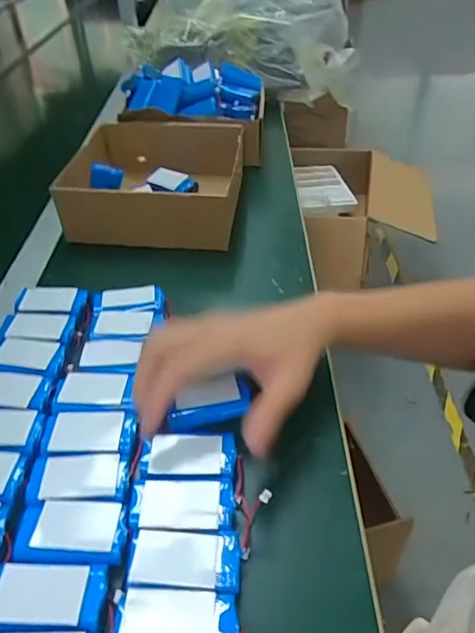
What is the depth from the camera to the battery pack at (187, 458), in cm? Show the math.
Opposite edges: (141, 456), (236, 455)
Real size across the line of sight ≈ 6.8 cm
Apparent size = √((236 − 141)² + (456 − 455)²) = 95 px
Focal length ≈ 490 px
Distance = focal length × real size / apparent size = 490 × 6.8 / 95 = 35.1 cm
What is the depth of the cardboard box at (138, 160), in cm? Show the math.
Opposite edges: (51, 186), (240, 186)
Real size across the line of sight ≈ 24.7 cm
Apparent size = 240 − 51 = 189 px
Distance = focal length × real size / apparent size = 490 × 24.7 / 189 = 64.0 cm
